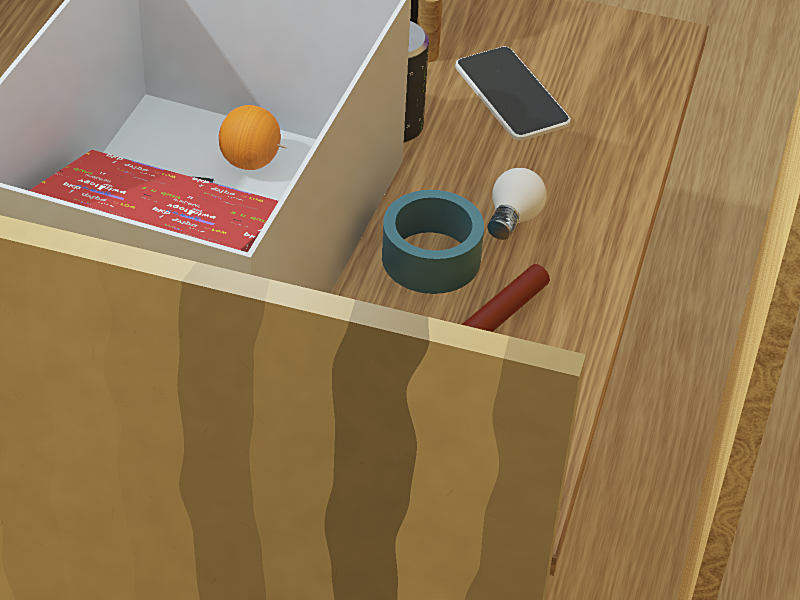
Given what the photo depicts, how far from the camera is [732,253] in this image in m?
2.701

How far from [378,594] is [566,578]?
0.945 m

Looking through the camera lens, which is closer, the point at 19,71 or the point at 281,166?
the point at 19,71

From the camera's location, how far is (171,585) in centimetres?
143.6

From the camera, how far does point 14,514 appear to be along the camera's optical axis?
56.31 inches

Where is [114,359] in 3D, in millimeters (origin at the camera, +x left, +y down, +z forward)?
(199, 42, 1258)

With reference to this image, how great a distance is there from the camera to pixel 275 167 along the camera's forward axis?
6.185 ft

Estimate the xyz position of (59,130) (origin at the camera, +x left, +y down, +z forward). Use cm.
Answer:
(33.5, -16.7, 177.2)

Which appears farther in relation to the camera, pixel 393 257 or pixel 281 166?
pixel 281 166

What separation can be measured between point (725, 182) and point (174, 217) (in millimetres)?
1341

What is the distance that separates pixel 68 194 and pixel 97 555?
40.5 centimetres

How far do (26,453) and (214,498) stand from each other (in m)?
0.152

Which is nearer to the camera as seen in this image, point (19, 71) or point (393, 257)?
point (19, 71)

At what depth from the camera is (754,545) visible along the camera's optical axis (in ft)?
7.610

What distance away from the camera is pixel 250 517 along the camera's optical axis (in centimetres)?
134.2

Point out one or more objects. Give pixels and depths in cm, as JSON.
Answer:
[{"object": "phone", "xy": [512, 93], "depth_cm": 197.8}]

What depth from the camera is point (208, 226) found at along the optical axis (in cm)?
168.1

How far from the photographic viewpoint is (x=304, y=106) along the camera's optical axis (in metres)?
1.893
